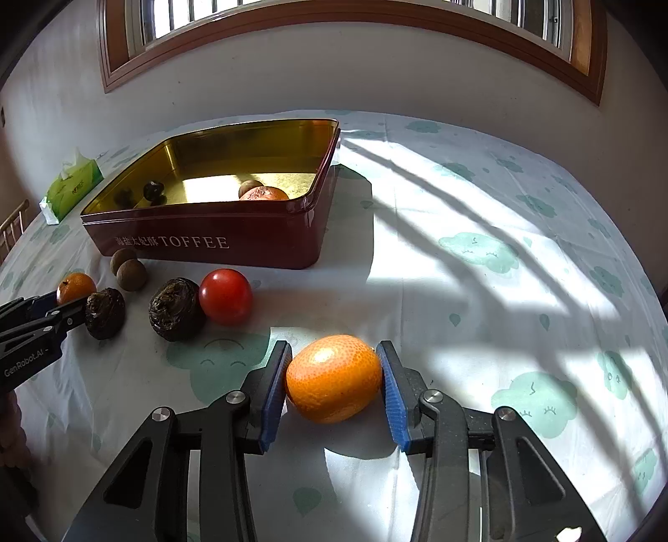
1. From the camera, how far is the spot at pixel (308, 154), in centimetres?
27.7 cm
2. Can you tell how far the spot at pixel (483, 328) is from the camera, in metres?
0.134 m
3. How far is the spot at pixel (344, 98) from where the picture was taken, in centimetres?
51.2 cm
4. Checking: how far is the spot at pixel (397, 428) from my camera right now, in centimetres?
7.1 cm
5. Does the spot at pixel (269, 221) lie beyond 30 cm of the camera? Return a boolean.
false
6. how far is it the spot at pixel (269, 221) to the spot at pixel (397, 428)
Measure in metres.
0.119 m
